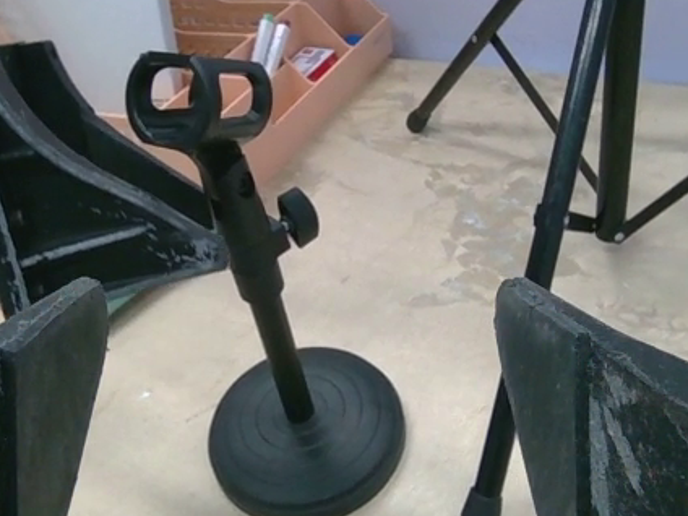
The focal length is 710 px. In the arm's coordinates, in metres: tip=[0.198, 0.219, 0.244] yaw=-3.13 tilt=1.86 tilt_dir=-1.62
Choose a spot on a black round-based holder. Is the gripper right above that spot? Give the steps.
Black round-based holder: pixel (307, 429)
Spot straight below the gripper: below the image
Offset right in the image: about -0.042 m
Offset up in the image: about 0.141 m
Image right, in the arm's axes = (cos(yaw), sin(yaw)) = (cos(-3.13), sin(-3.13)) = (-1.000, -0.012)
Image up, in the arm's axes = (-sin(yaw), cos(yaw)) = (0.012, -1.000)
Move = offset right * image right + offset up * image up = -0.042 * (-1.000, -0.012) + 0.141 * (0.012, -1.000) = (0.044, -0.140) m
Goal = tip + move = (0.198, 0.219) + (0.044, -0.140) = (0.242, 0.079) m
Length of the move = sqrt(0.044^2 + (-0.140)^2) = 0.147 m
Lined up (within 0.02 m)? 0.147 >= 0.02, so no
